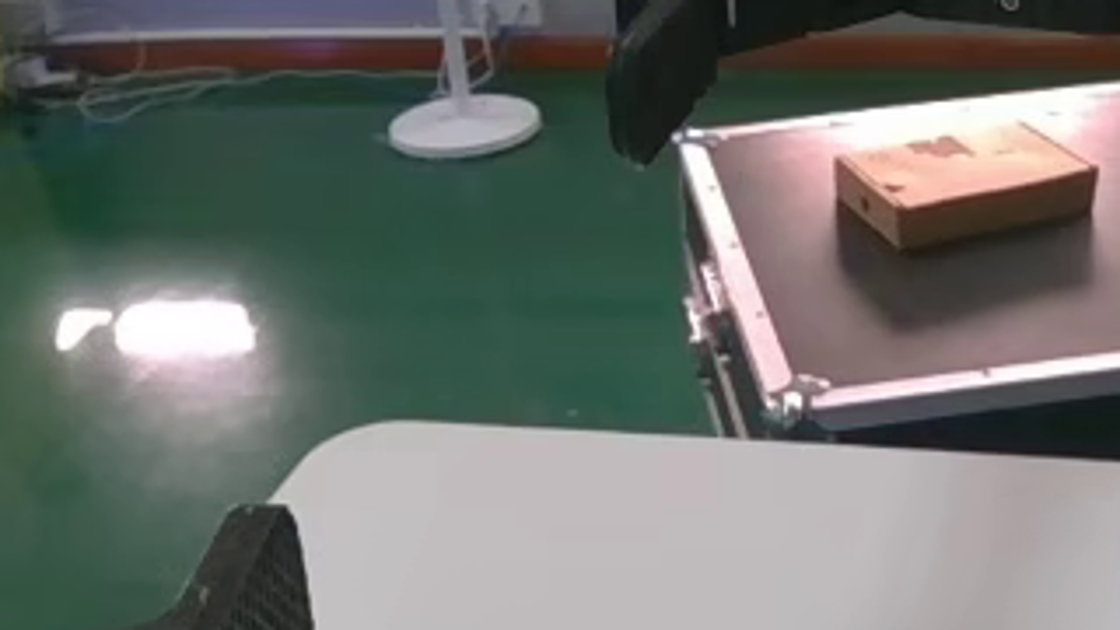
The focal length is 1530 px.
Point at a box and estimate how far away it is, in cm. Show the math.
Position in the image: (953, 187)
Opposite edges: (845, 207), (1085, 162)
Size in pixels = sqrt((1085 - 845)^2 + (207 - 162)^2) = 244 px
Physical size ≈ 28.1 cm
Distance = focal length * physical size / size in pixels = 1530 * 28.1 / 244 = 176.2 cm
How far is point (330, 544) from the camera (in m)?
0.80
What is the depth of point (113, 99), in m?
3.81
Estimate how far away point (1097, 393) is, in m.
1.44
